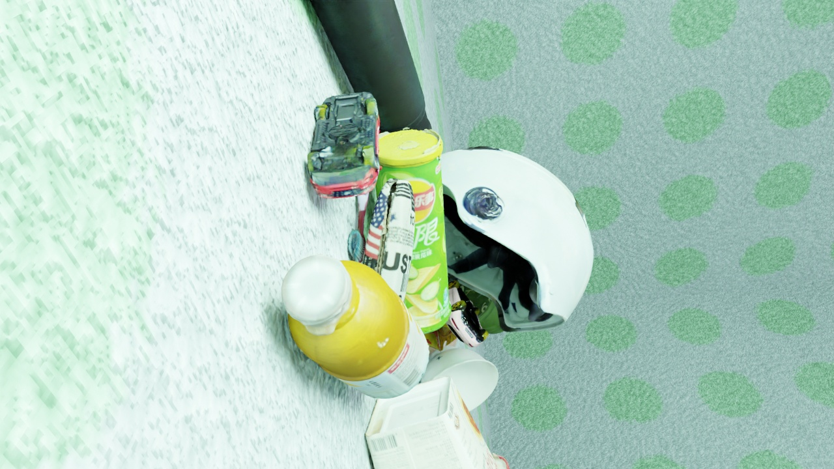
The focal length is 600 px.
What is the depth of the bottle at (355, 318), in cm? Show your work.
Edges: (293, 265), (415, 385)
True size parallel to the image plane ≈ 11.3 cm
Apparent size = √((415 − 293)² + (385 − 265)²) = 171 px
Distance = focal length × true size ÷ apparent size = 600 × 11.3 ÷ 171 = 39.6 cm
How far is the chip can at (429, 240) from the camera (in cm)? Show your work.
Edges: (414, 129), (424, 333)
True size parallel to the image plane ≈ 21.5 cm
Apparent size = √((424 − 414)² + (333 − 129)²) = 204 px
Distance = focal length × true size ÷ apparent size = 600 × 21.5 ÷ 204 = 63.2 cm
